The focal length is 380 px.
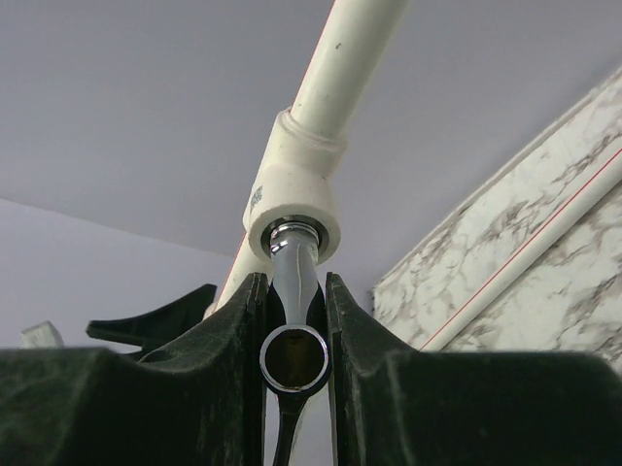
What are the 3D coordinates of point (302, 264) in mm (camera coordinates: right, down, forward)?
(-4, 10, 135)

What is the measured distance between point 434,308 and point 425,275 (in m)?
0.079

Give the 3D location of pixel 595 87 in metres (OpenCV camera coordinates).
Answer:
(0.362, -0.191, 0.484)

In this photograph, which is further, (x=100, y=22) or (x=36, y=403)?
(x=100, y=22)

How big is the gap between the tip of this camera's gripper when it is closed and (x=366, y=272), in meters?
0.763

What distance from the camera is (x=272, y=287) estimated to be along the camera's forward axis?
13.1 centimetres

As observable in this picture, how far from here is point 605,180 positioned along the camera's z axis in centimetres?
43.2

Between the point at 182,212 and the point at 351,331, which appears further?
the point at 182,212

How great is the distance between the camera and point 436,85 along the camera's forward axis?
502mm

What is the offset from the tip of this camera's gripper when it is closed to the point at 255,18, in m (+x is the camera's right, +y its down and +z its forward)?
(-0.064, -0.275, 0.295)

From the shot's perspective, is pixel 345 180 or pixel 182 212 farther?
pixel 182 212

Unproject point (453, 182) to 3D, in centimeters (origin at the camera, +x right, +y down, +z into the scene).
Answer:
(23.4, -9.1, 64.0)

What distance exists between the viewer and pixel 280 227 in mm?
149

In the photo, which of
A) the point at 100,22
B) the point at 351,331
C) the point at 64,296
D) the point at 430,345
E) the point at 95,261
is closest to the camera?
the point at 351,331

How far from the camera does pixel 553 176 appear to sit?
0.505 m

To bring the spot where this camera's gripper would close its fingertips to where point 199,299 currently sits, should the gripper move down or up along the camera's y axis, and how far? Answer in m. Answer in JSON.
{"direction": "down", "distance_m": 0.045}

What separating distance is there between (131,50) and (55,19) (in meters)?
0.086

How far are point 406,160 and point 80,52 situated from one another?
0.481 metres

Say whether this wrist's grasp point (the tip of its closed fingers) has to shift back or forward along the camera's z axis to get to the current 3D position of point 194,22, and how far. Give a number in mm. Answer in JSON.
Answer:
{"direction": "forward", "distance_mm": 297}

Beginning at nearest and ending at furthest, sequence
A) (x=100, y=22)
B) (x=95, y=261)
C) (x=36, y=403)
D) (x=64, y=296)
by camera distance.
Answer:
1. (x=36, y=403)
2. (x=100, y=22)
3. (x=64, y=296)
4. (x=95, y=261)

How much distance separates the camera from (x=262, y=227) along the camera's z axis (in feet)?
0.495

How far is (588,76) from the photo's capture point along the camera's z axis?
0.475 meters

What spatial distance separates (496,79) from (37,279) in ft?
2.682

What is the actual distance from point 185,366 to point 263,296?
0.057 meters

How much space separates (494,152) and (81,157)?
677mm

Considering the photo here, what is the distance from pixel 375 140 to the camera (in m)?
0.582

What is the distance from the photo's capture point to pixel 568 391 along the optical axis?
0.104 feet
